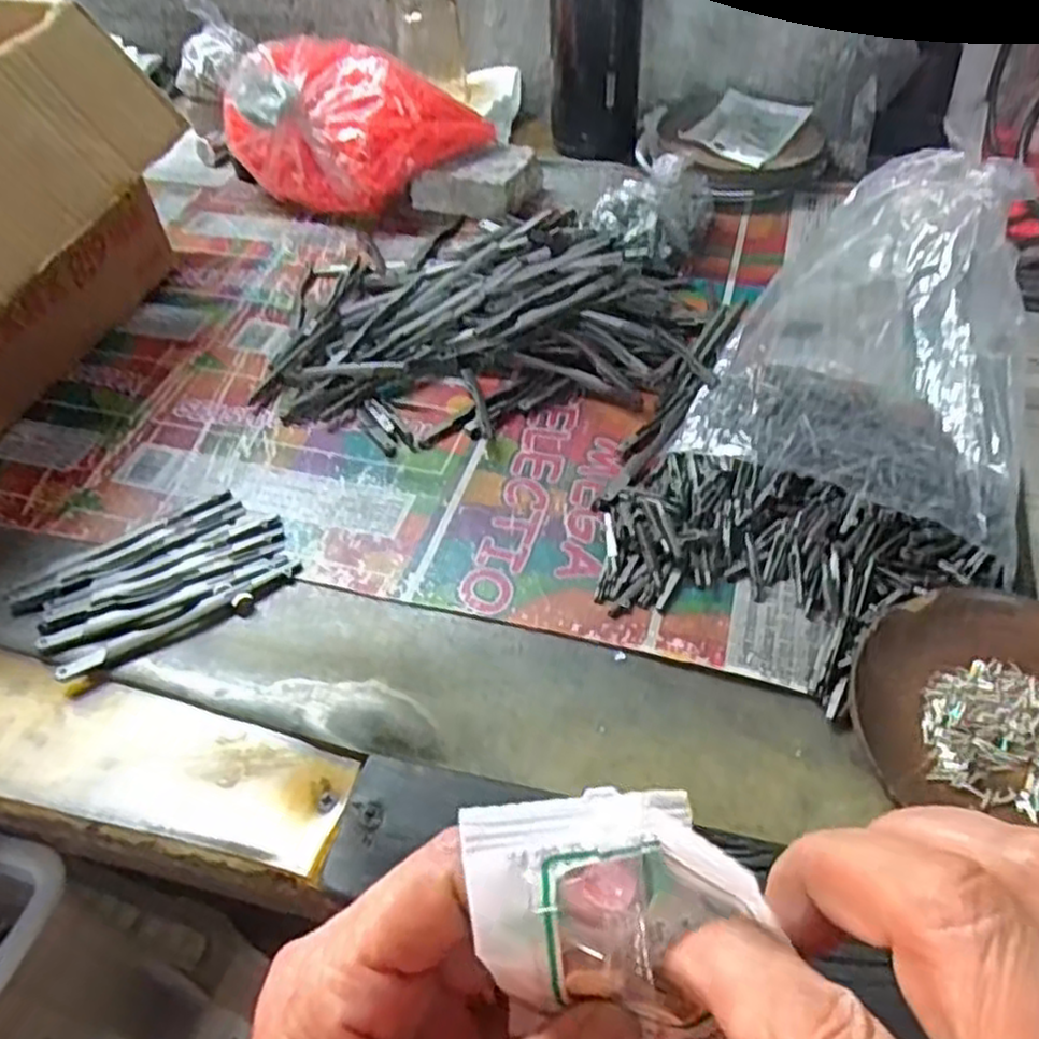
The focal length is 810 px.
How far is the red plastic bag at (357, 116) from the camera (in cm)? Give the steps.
Edges: (223, 129), (495, 129)
True span ≈ 19.0 cm
Span in the image = 495 - 223 = 272 px
Depth = focal length × true span / span in the image = 810 × 19.0 / 272 = 56.6 cm
